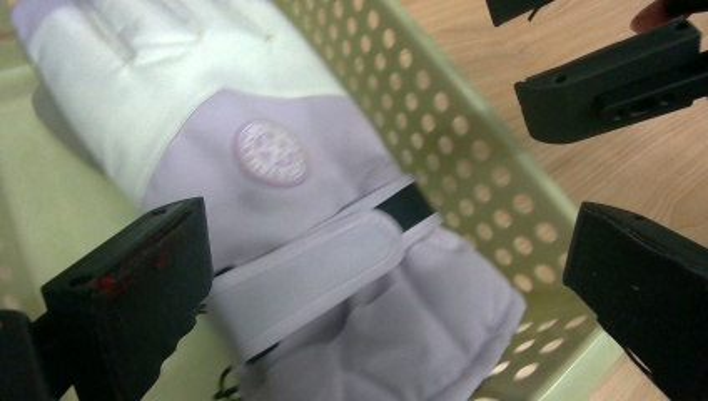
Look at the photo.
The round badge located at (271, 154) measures 2.8 cm across.
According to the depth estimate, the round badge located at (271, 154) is 13.7 cm from the camera.
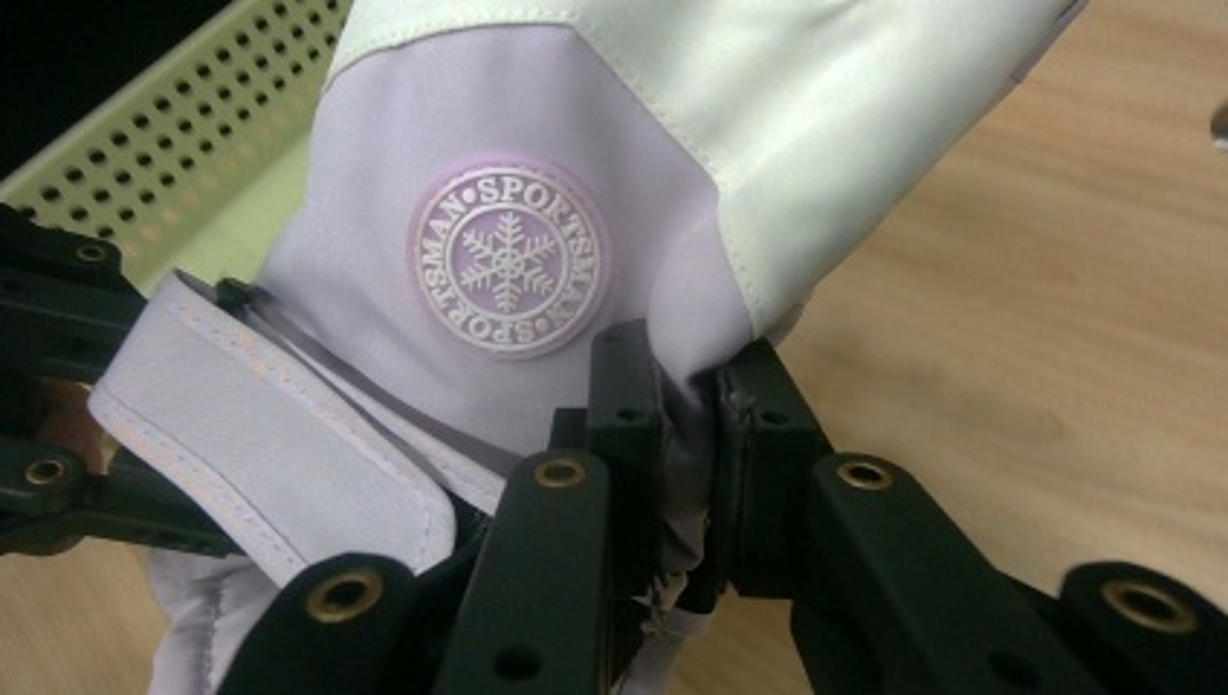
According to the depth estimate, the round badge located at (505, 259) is 9.5 cm from the camera.
